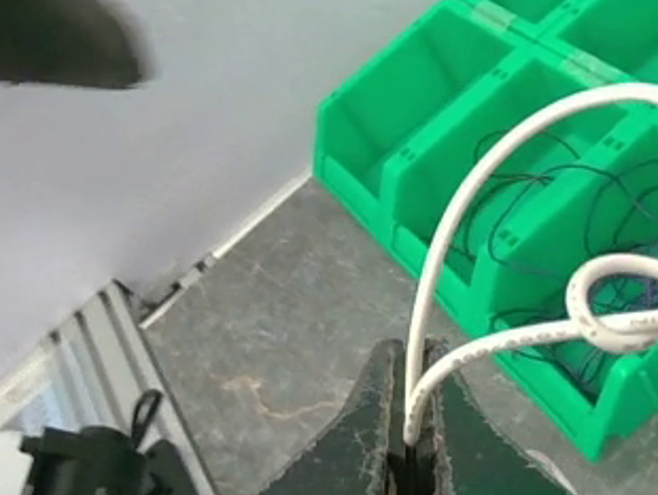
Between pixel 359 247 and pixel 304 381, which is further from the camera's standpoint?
pixel 359 247

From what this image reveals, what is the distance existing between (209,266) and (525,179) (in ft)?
0.988

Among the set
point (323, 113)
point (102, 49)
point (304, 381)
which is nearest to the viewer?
point (102, 49)

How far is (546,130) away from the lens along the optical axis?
1.996ft

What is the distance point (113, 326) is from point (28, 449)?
29.7cm

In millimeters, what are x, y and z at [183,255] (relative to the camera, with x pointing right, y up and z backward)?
(-139, -9, -829)

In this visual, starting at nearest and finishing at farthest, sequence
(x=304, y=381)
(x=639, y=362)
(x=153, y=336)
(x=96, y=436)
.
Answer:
(x=639, y=362)
(x=96, y=436)
(x=304, y=381)
(x=153, y=336)

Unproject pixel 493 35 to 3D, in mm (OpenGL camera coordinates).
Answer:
(124, 159, -613)

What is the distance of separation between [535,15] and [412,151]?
217 millimetres

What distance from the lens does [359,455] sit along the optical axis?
94mm

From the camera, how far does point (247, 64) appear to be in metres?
0.756

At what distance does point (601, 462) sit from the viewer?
0.469m

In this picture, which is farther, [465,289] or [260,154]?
[260,154]

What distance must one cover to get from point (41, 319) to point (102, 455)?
335 millimetres

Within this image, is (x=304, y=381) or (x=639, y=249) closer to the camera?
(x=639, y=249)

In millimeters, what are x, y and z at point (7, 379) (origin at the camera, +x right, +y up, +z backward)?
(-298, -124, -809)

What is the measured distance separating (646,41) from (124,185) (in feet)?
1.518

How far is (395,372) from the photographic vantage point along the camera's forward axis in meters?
0.132

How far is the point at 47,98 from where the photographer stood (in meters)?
0.700

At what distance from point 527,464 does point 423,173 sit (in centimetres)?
50.5

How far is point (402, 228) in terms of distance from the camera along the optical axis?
0.593 meters

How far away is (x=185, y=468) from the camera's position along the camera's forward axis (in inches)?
24.84

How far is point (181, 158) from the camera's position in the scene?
2.551 ft
